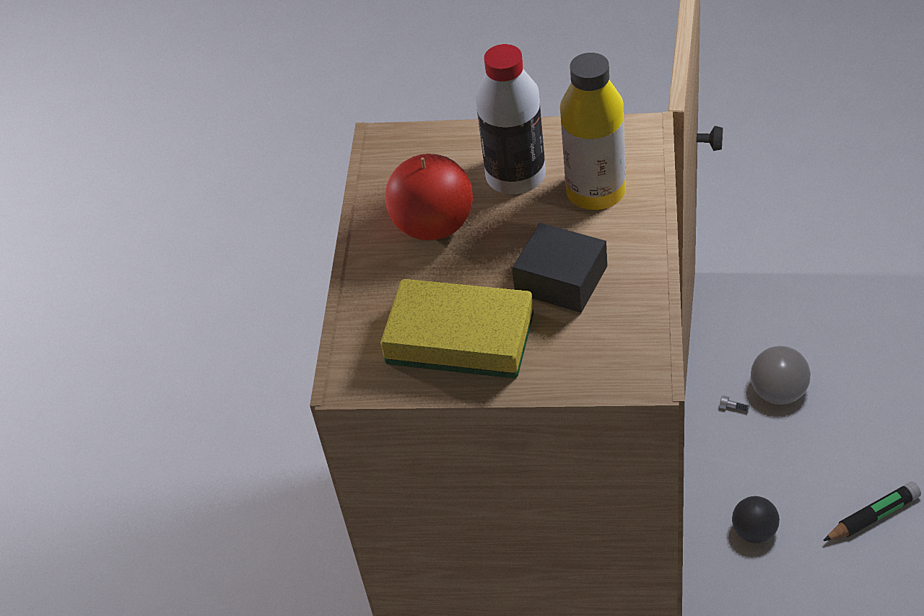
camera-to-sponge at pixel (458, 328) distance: 4 feet
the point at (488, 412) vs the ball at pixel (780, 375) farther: The ball at pixel (780, 375)
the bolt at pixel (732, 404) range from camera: 6 feet
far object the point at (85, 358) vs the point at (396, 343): The point at (85, 358)
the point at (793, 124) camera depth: 7 feet
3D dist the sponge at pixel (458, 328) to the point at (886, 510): 2 feet
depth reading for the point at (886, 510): 5 feet
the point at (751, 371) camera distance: 6 feet
